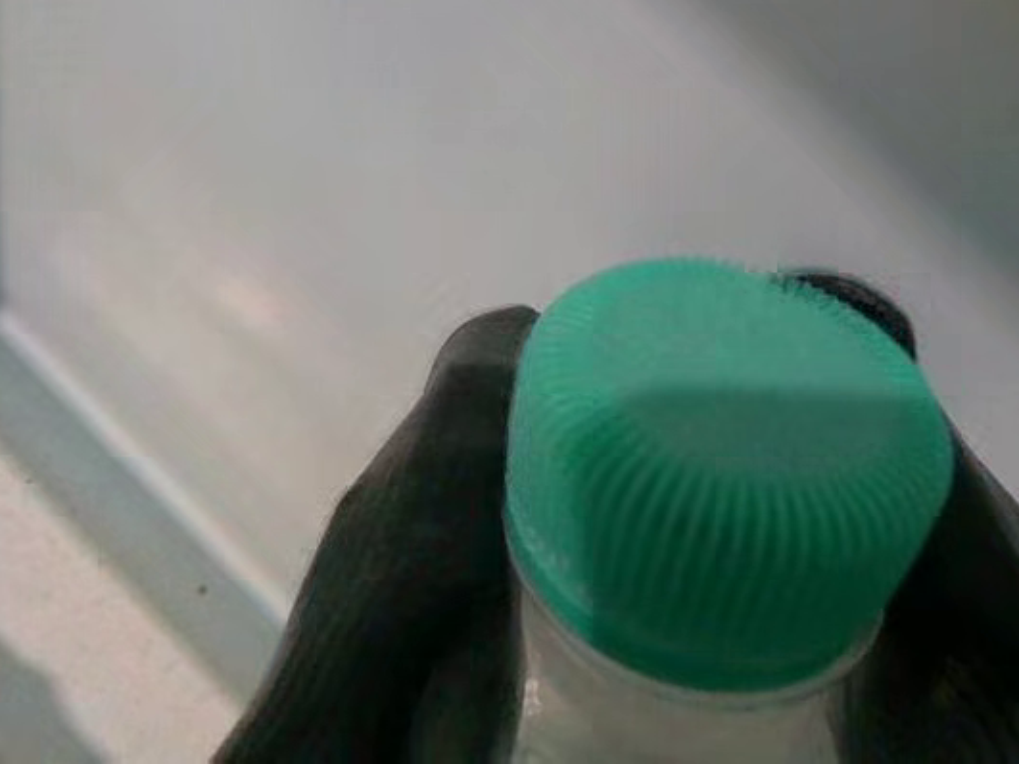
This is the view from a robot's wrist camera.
Q: how wide the green cap is?
A: ~1.3 in
Q: From the camera, how far is the green cap?
A: ~2.4 in
